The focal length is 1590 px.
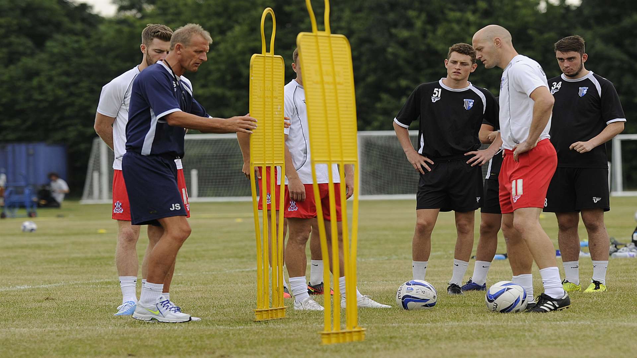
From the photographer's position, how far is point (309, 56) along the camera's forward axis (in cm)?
956

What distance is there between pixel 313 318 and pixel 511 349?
2974mm

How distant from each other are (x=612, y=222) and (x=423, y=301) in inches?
925

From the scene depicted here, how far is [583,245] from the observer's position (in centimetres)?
2408

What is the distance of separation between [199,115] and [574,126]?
4523mm

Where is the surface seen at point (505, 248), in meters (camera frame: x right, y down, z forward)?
(2.89, 1.07, 24.73)

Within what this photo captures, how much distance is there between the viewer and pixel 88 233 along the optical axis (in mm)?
35250

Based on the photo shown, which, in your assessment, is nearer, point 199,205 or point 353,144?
point 353,144

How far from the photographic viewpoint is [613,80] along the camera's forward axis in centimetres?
7900

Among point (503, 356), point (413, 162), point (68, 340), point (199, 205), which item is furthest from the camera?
point (199, 205)

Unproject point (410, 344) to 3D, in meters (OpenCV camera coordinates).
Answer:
(0.56, 1.01, 9.73)

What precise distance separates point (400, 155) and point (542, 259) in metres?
58.5

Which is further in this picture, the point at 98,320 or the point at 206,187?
the point at 206,187

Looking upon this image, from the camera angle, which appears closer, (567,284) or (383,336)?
(383,336)

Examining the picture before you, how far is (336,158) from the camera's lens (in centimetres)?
975

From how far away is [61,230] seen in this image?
37875 millimetres

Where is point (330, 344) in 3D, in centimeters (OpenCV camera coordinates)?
(7, 100, 965)

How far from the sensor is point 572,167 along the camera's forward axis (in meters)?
15.4

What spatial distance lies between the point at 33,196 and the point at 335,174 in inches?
1896

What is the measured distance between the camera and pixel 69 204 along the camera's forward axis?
72.2m

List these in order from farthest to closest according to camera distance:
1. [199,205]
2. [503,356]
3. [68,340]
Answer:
[199,205], [68,340], [503,356]

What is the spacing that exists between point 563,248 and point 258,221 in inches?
191

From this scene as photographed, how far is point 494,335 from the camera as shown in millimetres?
10250
